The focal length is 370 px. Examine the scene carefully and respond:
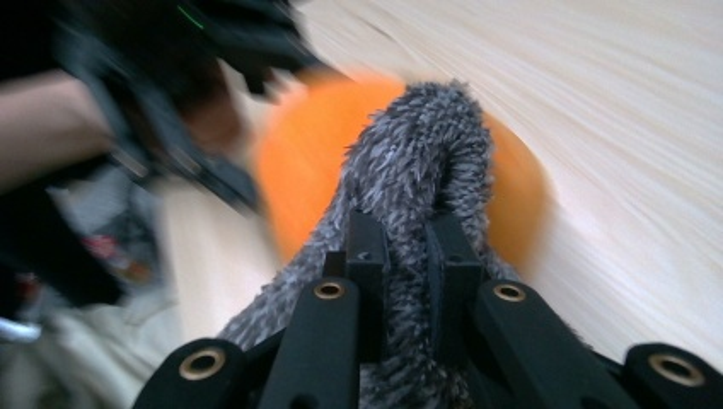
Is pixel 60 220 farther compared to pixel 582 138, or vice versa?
pixel 60 220

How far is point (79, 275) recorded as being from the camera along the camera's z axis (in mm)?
436

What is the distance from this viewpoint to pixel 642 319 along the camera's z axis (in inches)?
6.45

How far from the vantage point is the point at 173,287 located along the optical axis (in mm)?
245

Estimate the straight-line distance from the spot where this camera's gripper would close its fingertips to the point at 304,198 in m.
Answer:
0.03

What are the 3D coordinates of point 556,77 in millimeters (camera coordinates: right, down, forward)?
(147, -95, 276)

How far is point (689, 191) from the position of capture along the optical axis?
0.19 metres

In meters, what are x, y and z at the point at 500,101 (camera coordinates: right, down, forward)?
(0.104, -0.077, 0.276)

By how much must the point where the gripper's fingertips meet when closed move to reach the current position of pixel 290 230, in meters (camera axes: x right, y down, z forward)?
(-0.034, 0.003, 0.021)

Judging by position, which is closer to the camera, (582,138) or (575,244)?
(575,244)

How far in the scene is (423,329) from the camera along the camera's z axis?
0.269 ft

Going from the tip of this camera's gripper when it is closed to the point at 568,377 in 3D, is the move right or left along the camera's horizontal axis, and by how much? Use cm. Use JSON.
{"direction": "right", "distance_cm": 1.9}

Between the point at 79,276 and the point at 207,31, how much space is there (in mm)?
405

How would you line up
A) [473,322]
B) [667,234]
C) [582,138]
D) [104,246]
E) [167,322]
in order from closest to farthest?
[473,322] < [667,234] < [582,138] < [167,322] < [104,246]

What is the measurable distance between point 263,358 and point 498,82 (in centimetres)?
28.5

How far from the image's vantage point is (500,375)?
61mm

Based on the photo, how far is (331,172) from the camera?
12.8 cm

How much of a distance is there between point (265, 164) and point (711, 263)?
0.674ft

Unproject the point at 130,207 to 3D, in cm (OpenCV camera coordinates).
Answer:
(-88.4, 1.0, 141.2)

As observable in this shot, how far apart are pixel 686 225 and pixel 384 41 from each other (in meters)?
0.29

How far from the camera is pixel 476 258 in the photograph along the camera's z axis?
7.4cm

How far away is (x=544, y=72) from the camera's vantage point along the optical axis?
0.928 ft

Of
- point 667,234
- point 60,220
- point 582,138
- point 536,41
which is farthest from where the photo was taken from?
point 60,220

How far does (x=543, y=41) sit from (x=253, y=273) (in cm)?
29.3

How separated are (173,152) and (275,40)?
0.239ft

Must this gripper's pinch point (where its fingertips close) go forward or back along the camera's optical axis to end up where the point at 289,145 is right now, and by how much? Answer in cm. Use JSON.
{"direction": "forward", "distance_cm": 2.4}
